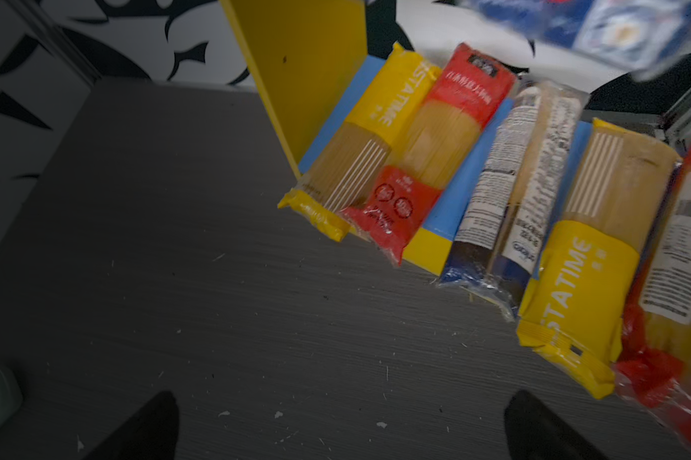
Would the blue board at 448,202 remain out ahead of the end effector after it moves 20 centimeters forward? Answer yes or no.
Yes.
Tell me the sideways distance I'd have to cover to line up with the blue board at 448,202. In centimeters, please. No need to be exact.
12 centimeters right.
